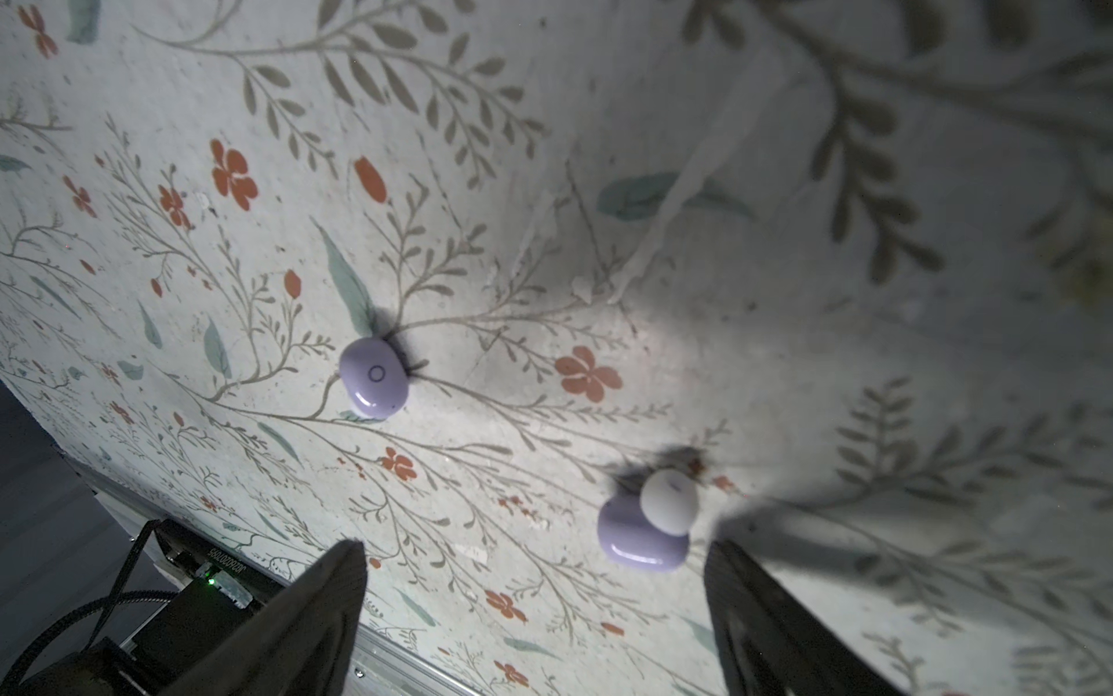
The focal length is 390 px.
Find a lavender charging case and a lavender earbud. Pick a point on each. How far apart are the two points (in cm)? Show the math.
Lavender charging case: at (635, 544), depth ≈ 8.9 cm
Lavender earbud: at (373, 373), depth ≈ 10.1 cm
Difference across the image ≈ 7.4 cm
Depth difference = 10.1 − 8.9 = 1.2 cm
Straight-line distance = √(difference across the image² + depth difference²) = √(7.4² + 1.2²) = 7.5 cm
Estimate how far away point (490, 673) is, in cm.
21.0
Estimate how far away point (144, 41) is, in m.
0.094
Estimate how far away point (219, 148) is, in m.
0.101
